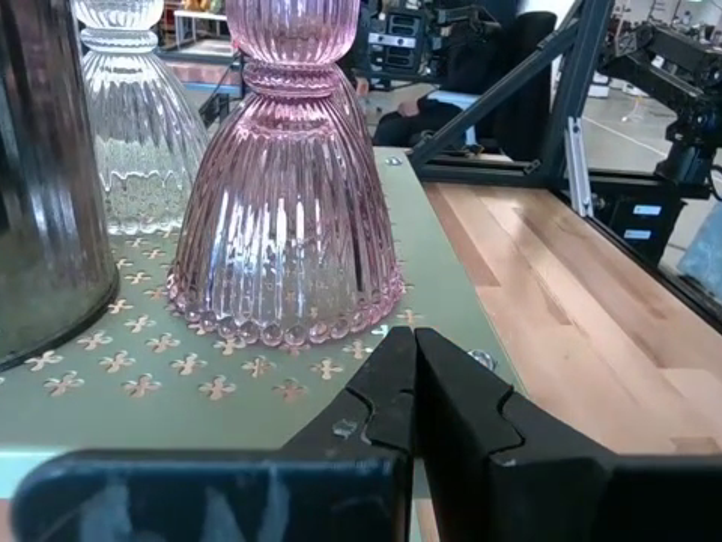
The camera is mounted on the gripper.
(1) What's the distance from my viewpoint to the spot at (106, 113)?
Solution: 0.173 m.
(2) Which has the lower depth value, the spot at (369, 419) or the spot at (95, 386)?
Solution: The spot at (369, 419).
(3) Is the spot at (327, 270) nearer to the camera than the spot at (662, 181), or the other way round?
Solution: The spot at (327, 270).
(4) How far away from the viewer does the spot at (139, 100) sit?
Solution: 0.175 m.
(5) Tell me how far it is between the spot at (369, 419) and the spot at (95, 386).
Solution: 0.072 m.
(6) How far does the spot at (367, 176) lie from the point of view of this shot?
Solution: 0.132 m.
